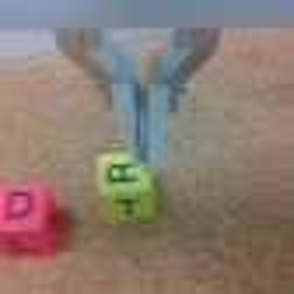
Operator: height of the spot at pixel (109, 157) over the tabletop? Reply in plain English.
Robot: It's 3.5 cm up.
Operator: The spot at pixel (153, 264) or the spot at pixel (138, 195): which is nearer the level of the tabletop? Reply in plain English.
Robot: It's the spot at pixel (153, 264).
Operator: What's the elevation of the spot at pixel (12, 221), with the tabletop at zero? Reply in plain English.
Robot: Its height is 3.6 cm.
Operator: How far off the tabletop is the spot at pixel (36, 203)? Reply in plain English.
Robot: Its height is 3.6 cm.
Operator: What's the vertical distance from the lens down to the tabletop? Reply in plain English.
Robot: The camera is at 23.2 cm.
